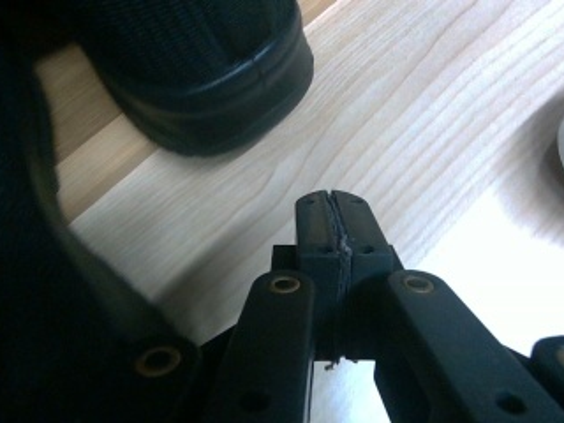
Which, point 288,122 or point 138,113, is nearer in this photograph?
point 138,113

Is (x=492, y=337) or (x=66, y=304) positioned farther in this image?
(x=66, y=304)

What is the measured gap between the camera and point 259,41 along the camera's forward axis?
134 millimetres

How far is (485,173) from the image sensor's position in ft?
0.584

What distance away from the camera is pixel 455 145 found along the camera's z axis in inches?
7.19

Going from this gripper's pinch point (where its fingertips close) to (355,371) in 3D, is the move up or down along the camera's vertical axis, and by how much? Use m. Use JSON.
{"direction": "down", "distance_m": 0.057}

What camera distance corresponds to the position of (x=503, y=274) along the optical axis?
0.539ft

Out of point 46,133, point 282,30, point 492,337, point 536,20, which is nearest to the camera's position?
point 492,337

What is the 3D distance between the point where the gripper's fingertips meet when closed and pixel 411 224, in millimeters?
74

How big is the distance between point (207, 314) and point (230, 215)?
0.044 m

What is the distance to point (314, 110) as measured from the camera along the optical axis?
0.620 ft

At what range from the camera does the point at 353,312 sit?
0.083 m

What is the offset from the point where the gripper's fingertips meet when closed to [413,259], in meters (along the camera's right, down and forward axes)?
(0.045, 0.014, 0.054)

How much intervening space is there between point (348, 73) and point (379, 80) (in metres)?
0.017

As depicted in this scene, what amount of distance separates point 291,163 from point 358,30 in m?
0.085

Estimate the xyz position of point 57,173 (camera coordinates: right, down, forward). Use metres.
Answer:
(-0.103, -0.017, 0.177)

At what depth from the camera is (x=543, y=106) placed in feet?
0.618

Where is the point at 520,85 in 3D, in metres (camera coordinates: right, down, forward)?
(0.123, -0.065, 0.192)

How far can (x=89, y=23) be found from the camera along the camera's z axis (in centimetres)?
12.3

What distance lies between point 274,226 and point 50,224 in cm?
9.3

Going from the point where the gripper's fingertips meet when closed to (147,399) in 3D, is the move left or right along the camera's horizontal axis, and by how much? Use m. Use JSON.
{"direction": "left", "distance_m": 0.031}

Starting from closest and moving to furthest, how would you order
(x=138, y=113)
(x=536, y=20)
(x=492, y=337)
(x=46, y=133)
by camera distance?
(x=492, y=337) < (x=138, y=113) < (x=46, y=133) < (x=536, y=20)

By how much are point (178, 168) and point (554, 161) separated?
18.0cm

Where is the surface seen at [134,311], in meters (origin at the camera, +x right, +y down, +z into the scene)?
(-0.060, 0.041, 0.158)

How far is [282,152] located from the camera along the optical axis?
0.183m

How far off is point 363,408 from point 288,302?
0.106 metres

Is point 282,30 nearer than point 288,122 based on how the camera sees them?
Yes
